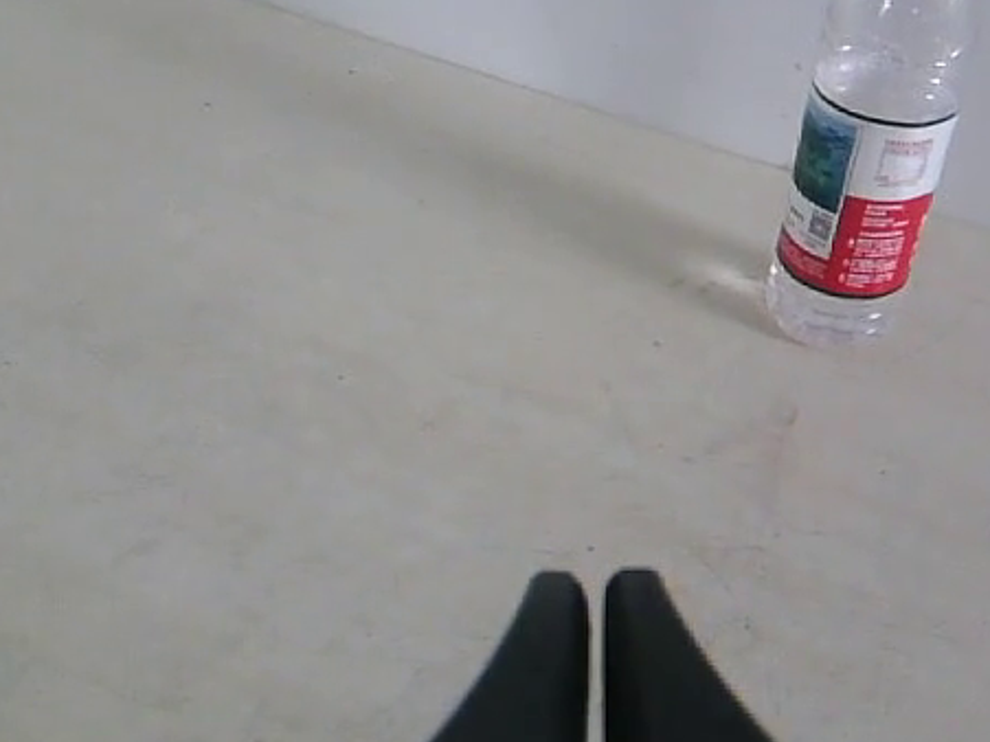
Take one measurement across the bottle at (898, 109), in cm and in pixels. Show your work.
True size ≈ 6.1 cm
Edges: (810, 90), (955, 122)
Size in pixels = √((955 − 810)² + (122 − 90)²) = 148 px
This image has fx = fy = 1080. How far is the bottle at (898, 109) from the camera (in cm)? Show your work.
Distance from the camera = focal length × true size / size in pixels = 1080 × 6.1 / 148 = 44.5 cm
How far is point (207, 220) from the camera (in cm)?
56.2
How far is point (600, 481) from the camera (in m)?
0.440
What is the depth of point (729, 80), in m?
0.638
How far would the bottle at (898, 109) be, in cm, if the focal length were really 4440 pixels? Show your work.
Distance from the camera = focal length × true size / size in pixels = 4440 × 6.1 / 148 = 183.0 cm
